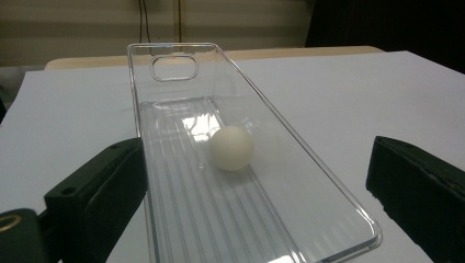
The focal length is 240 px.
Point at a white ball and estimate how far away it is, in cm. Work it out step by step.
Location: (231, 140)
Edges: (231, 126), (231, 170)
Apparent size = 170 − 126 = 44 px
Physical size ≈ 3.8 cm
Depth = focal length × physical size / apparent size = 240 × 3.8 / 44 = 20.7 cm
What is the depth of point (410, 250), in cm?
18.5
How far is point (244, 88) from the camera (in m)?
0.222
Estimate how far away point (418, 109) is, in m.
0.370
